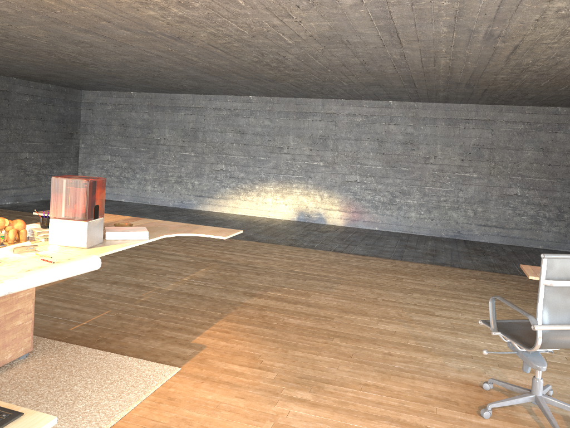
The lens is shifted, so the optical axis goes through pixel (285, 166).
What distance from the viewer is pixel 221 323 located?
4.06 m

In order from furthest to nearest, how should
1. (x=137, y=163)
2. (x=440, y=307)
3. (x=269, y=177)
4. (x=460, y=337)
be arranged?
(x=137, y=163) → (x=269, y=177) → (x=440, y=307) → (x=460, y=337)

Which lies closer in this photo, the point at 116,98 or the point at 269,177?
the point at 269,177

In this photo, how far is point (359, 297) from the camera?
5.04m

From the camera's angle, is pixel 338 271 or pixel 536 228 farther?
pixel 536 228

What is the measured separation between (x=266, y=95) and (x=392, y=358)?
736 centimetres

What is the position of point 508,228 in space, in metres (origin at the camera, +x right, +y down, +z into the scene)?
(4.19, 1.16, 9.21)

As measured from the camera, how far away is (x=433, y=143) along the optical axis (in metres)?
9.57

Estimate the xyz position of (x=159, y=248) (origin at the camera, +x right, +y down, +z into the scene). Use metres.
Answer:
(-1.70, 1.11, 6.67)

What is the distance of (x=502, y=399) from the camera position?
3.09 m

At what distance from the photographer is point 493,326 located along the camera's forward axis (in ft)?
9.60

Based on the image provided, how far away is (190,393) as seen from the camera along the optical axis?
2.91 metres

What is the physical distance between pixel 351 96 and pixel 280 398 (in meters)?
7.15

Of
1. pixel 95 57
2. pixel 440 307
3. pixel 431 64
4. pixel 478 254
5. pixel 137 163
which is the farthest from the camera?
pixel 137 163

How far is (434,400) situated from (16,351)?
2622mm

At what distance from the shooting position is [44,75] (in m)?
9.24

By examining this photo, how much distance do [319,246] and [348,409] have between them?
5.04 metres

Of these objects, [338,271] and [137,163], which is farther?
[137,163]

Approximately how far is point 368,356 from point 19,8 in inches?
158

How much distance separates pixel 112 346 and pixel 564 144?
8.46 metres

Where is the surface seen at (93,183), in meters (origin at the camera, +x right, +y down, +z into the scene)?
(-1.53, 0.13, 3.92)

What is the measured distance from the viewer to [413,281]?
19.1 feet

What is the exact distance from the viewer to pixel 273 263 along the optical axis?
6.24 metres
